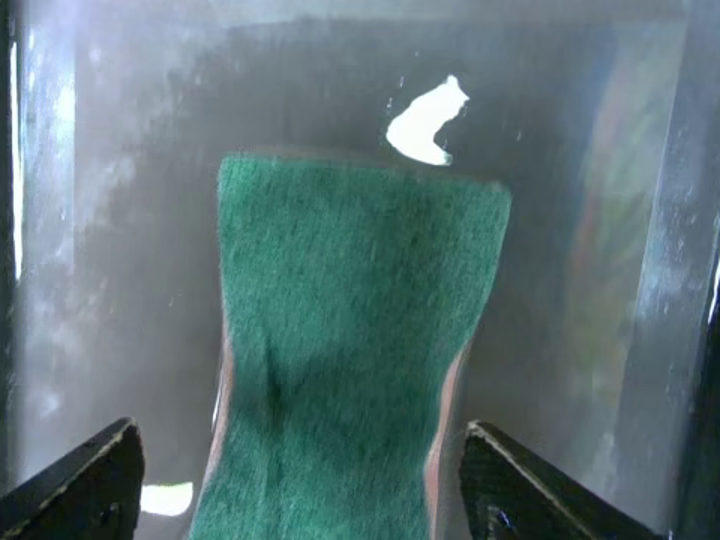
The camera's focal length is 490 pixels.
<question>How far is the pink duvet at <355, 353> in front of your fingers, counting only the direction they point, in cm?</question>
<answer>pink duvet not visible</answer>
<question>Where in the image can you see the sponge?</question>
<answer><350, 330></answer>
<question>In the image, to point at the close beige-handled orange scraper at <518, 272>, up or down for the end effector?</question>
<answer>not in frame</answer>
